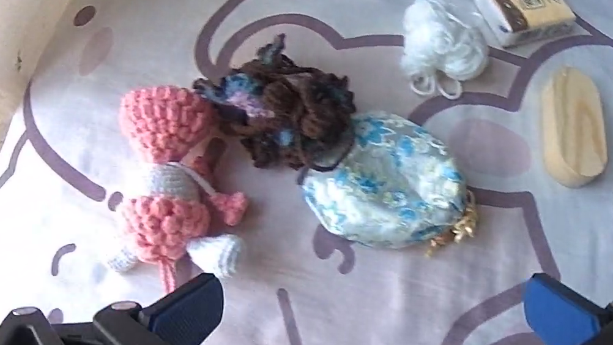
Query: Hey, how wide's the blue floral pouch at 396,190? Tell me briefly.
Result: The blue floral pouch at 396,190 measures 8.3 centimeters across.
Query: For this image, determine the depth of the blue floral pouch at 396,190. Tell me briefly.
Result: The blue floral pouch at 396,190 appears at a camera distance of 27.4 centimeters.
